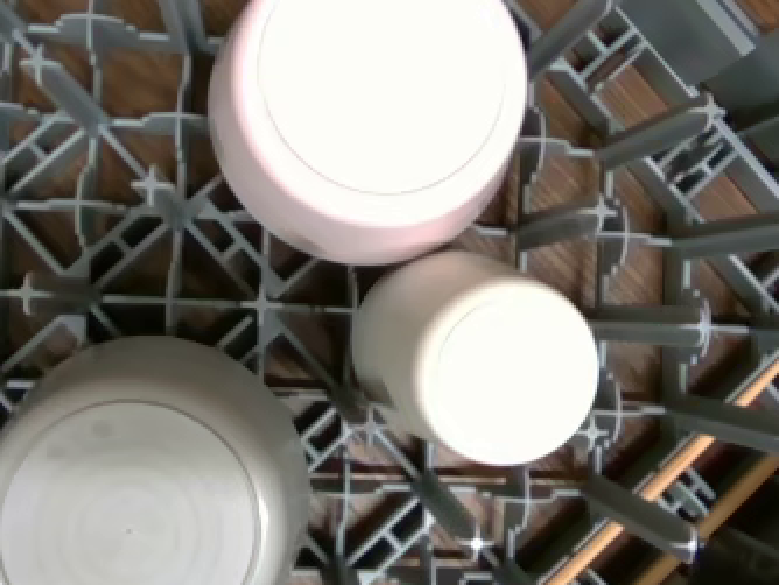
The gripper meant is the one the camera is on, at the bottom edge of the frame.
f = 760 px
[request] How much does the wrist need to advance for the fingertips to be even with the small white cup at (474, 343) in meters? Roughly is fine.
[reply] 0.12 metres
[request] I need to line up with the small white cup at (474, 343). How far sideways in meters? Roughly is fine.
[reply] right: 0.04 metres
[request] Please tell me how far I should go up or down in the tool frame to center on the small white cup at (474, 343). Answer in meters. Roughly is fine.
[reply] down: 0.04 metres
